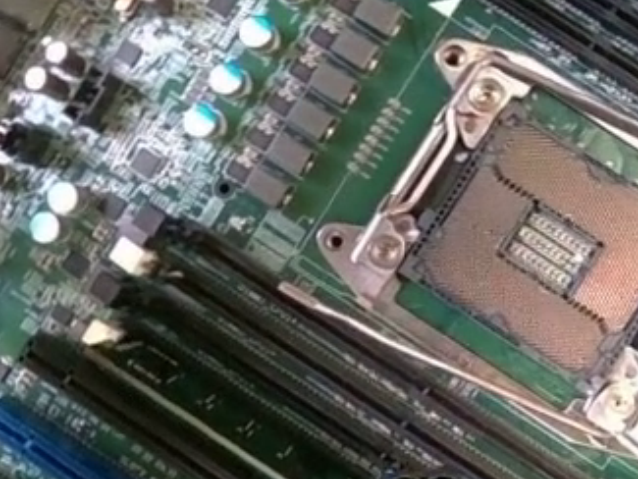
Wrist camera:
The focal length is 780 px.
<question>How far is pixel column 59, row 211 away from pixel column 550, row 242?
A. 6.4 cm
B. 24.4 cm
C. 47.5 cm
D. 12.5 cm</question>
<answer>D. 12.5 cm</answer>
<question>Is the separation between pixel column 313, row 350 and the camera under 40 cm?
A. No
B. Yes</question>
<answer>B. Yes</answer>
<question>Less than 10 cm between the lens and the bare CPU socket near column 552, row 244?
A. Yes
B. No</question>
<answer>B. No</answer>
<question>Find the depth of pixel column 59, row 211.
A. 10.1 cm
B. 80.3 cm
C. 40.3 cm
D. 20.2 cm</question>
<answer>D. 20.2 cm</answer>
<question>How far away from the viewer does pixel column 550, row 242 sit?
A. 19.3 cm
B. 10.7 cm</question>
<answer>A. 19.3 cm</answer>
<question>In this picture, how far from the camera is pixel column 262, row 397?
A. 19.8 cm
B. 10.2 cm</question>
<answer>A. 19.8 cm</answer>
